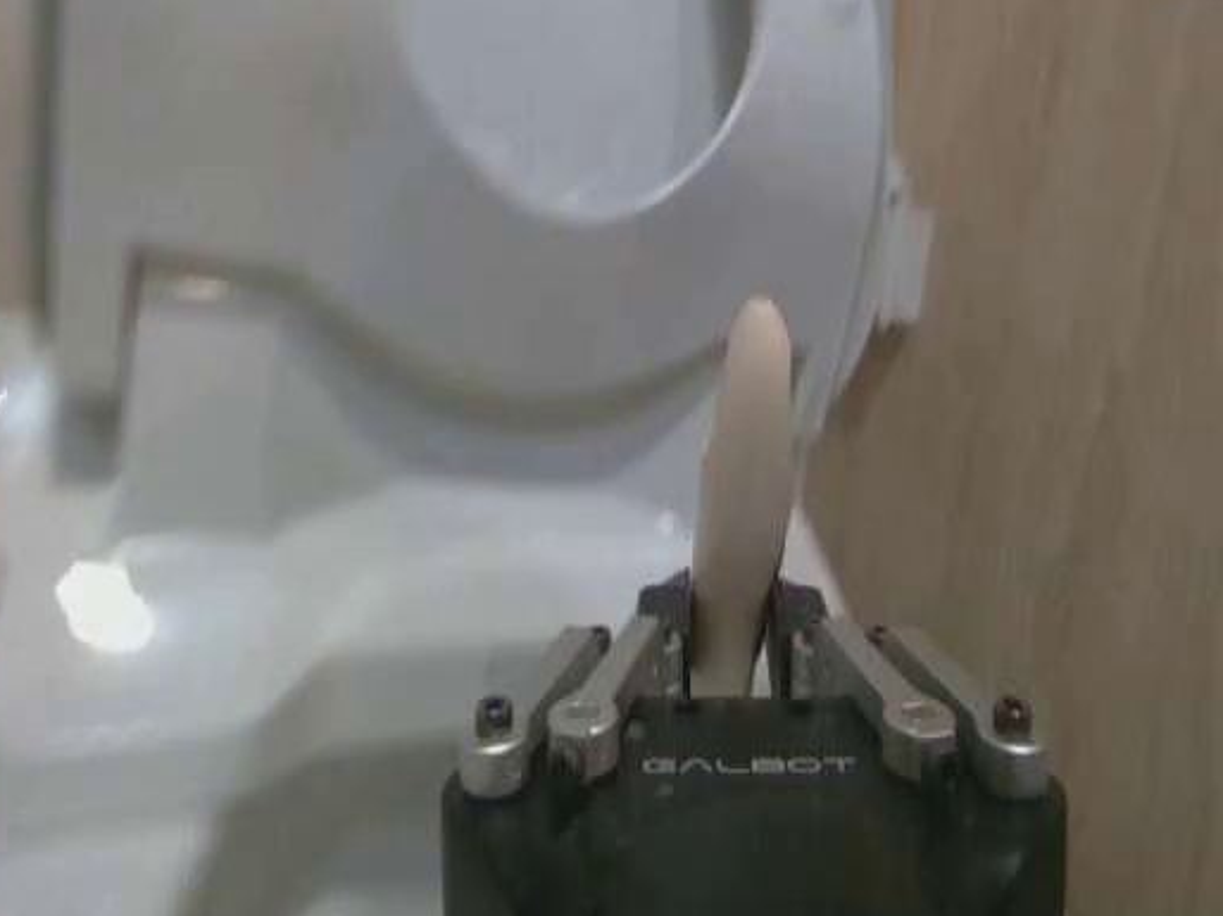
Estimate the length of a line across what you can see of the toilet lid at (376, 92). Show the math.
Real size ≈ 37.3 cm
Edges: (60, 92), (881, 92)
Apparent size = 881 - 60 = 821 px
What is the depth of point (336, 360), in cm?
35.2
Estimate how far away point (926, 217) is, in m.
0.772
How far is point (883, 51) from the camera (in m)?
0.450
